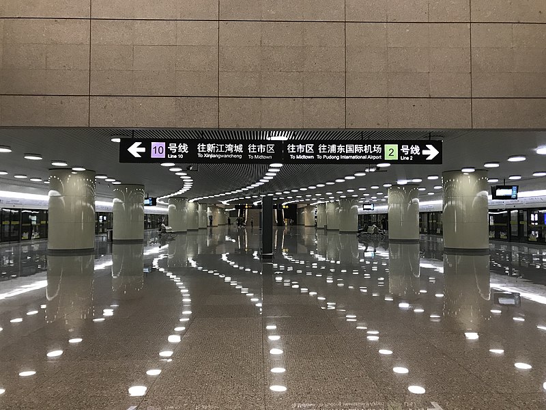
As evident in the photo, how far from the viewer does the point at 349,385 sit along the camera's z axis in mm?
4367

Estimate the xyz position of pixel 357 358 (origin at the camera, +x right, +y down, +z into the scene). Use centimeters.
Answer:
(112, 203, 521)

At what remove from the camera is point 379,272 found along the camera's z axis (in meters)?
13.8

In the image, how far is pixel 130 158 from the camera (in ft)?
31.5

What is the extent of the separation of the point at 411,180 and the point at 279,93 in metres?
20.7

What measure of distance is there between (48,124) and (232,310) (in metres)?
6.13

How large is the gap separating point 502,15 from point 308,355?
30.7 ft

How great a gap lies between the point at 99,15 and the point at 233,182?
2090cm

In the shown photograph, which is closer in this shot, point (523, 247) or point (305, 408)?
point (305, 408)

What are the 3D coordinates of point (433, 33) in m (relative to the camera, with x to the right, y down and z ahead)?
(3.90, -4.17, 9.59)

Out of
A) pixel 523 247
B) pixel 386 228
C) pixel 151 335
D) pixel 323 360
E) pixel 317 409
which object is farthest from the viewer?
pixel 386 228

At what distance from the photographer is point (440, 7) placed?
9594mm

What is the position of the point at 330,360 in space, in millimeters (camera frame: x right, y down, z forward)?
(751, 2022, 5125)

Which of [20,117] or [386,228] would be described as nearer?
[20,117]

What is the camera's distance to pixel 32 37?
9.23 m

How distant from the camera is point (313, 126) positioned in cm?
948

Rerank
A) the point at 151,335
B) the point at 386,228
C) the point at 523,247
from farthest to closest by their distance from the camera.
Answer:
the point at 386,228, the point at 523,247, the point at 151,335

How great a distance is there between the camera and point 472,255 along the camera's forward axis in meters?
19.6

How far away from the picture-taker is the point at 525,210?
33.1 meters

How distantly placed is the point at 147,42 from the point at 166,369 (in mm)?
7672

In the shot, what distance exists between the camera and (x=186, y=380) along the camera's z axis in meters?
4.50

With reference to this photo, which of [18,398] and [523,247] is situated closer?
[18,398]

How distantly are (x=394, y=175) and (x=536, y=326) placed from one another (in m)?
19.0
